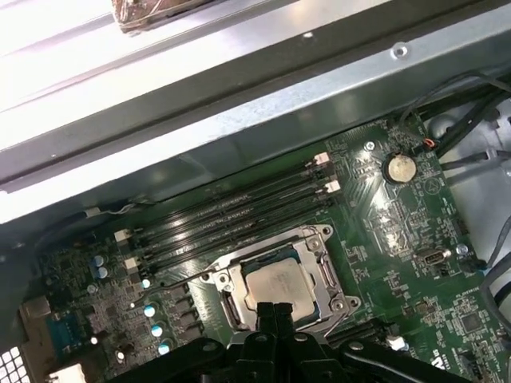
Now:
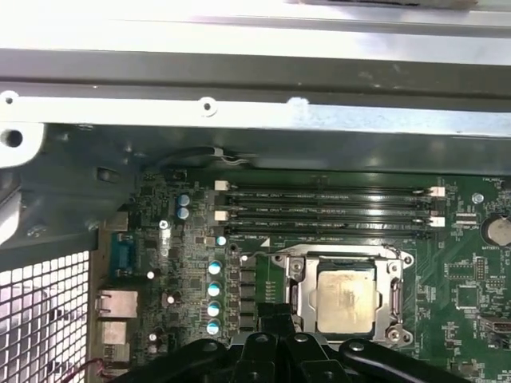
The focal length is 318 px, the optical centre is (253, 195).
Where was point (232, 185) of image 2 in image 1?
[136, 229]
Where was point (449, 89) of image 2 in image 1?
[121, 129]
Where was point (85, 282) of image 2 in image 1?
[24, 376]
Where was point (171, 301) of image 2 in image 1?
[121, 356]
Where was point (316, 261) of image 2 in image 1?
[238, 267]
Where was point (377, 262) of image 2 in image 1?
[295, 245]
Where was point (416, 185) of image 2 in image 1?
[307, 157]
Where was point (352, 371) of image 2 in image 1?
on the gripper
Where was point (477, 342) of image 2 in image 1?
[423, 279]
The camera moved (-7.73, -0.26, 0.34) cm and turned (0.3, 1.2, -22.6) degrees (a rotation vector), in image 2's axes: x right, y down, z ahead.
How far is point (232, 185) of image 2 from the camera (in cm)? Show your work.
In image 1: (136, 229)
Lens distortion: small
Without the rotation = (136, 229) rotated by (-0.3, -1.2, 22.6) degrees = (124, 182)
Disparity in x = 124 - 232 = -108 px
Pixels from centre = 124 - 253 = -129 px
Depth = (focal length * move right - pixels from centre * move ahead) / disparity = (318 * (-7.73) - (-129) * 0.34) / (-108) = (-2458.14 - (-43.86)) / (-108) = -2414.28 / (-108) = 22.4 cm
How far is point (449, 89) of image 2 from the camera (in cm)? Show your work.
In image 1: (121, 129)
Lens distortion: small
Without the rotation = (121, 129) rotated by (-0.3, -1.2, 22.6) degrees = (149, 83)
Disparity in x = 149 - 449 = -300 px
Pixels from centre = 149 - 253 = -104 px
Depth = (focal length * move right - pixels from centre * move ahead) / disparity = (318 * (-7.73) - (-104) * 0.34) / (-300) = (-2458.14 - (-35.36)) / (-300) = -2422.78 / (-300) = 8.1 cm
